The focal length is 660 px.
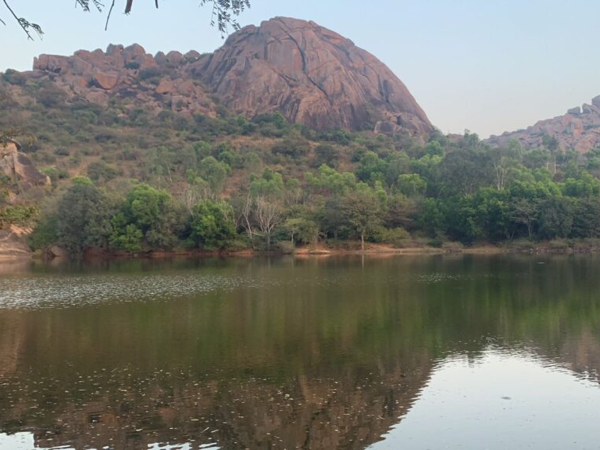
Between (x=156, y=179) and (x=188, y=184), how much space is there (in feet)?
17.3

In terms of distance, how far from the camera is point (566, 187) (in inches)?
2581

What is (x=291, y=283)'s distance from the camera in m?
32.4

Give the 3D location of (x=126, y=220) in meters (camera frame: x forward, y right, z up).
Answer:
(60.81, -15.84, 0.39)

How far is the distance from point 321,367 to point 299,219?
47.8 metres

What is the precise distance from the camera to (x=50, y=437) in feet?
32.0

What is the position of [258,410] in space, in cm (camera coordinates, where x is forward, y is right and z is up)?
(1073, -68, -303)

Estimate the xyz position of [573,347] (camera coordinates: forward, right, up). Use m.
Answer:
(15.49, 6.56, -2.94)

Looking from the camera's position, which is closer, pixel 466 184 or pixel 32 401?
pixel 32 401

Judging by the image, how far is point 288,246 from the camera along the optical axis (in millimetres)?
61191

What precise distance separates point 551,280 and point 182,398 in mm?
23943

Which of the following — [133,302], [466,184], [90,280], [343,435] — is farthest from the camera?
[466,184]

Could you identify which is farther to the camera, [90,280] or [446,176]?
[446,176]

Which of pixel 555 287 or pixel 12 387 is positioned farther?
pixel 555 287

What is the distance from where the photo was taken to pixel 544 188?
6167cm

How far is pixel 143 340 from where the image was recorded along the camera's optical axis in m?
17.3

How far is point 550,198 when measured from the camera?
59.5 meters

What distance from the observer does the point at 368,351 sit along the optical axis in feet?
50.1

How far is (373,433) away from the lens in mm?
9596

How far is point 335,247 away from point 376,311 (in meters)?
41.4

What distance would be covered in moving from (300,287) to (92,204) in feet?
115

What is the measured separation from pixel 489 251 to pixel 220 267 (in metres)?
28.3

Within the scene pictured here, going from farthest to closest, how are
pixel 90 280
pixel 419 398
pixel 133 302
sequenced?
1. pixel 90 280
2. pixel 133 302
3. pixel 419 398
